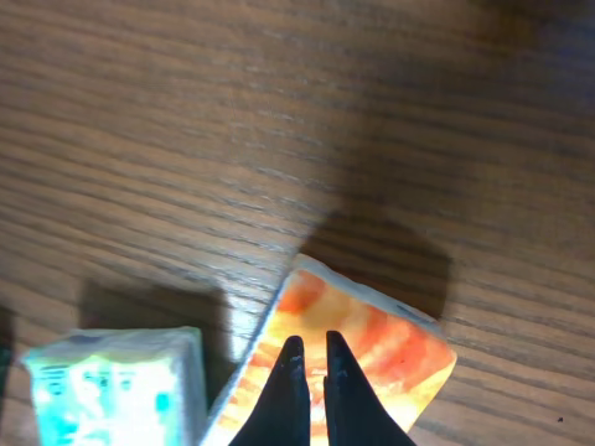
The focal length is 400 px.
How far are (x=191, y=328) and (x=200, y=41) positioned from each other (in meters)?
0.098

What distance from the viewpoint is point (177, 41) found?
136 mm

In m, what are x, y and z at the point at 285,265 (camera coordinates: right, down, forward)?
(-0.004, 0.015, 0.140)

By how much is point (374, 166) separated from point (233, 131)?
49 mm

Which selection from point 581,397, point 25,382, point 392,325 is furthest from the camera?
point 25,382

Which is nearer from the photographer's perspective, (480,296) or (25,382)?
(480,296)

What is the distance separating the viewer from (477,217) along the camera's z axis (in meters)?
0.130

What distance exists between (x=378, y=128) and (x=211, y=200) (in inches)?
2.43

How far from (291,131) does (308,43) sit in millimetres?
29

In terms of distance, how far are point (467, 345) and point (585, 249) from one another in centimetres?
4.9

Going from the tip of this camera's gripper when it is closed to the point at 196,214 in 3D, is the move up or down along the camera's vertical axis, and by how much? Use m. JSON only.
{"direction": "up", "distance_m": 0.037}

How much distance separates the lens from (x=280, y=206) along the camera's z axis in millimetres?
138

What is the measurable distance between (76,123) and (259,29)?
0.241ft

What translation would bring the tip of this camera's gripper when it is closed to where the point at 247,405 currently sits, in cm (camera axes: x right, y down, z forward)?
(-1.6, 1.8, 2.1)

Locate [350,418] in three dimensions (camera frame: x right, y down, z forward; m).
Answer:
(0.008, 0.029, 0.059)

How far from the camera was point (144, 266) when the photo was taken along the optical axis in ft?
0.483

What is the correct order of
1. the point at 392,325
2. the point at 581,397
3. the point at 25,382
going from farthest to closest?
the point at 25,382 > the point at 581,397 > the point at 392,325

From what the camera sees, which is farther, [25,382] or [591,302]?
[25,382]

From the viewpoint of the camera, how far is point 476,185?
0.128 m

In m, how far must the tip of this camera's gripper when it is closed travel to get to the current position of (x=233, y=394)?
0.033

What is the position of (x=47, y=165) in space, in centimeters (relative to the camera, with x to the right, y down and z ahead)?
(-9.1, -2.1, 14.8)

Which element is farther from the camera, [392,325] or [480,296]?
[480,296]

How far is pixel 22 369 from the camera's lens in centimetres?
16.0

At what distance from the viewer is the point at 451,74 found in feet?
0.412

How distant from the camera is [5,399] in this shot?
6.38 inches

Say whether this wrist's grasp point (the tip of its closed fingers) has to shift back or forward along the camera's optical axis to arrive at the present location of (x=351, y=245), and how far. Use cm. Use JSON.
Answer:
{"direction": "forward", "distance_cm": 4.1}

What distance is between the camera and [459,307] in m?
0.134
